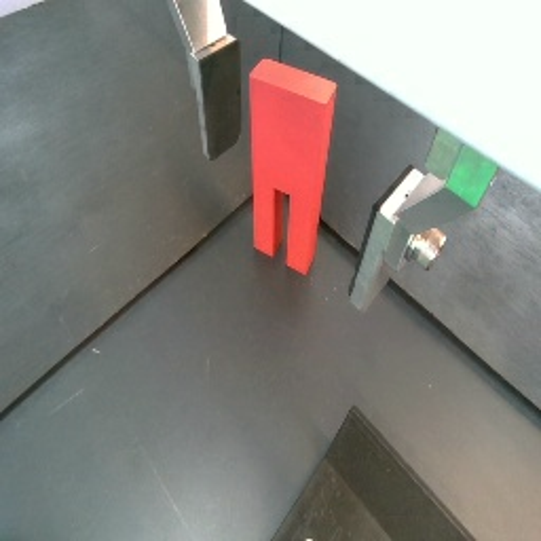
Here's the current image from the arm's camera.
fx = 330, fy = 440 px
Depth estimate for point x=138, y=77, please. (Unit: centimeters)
32.4 centimeters
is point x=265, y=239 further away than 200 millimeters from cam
yes
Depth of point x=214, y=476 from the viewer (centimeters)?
26.1 centimeters
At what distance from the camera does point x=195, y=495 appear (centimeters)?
25.5 centimeters
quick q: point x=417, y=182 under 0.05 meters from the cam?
no
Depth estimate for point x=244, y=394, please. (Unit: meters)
0.292 meters
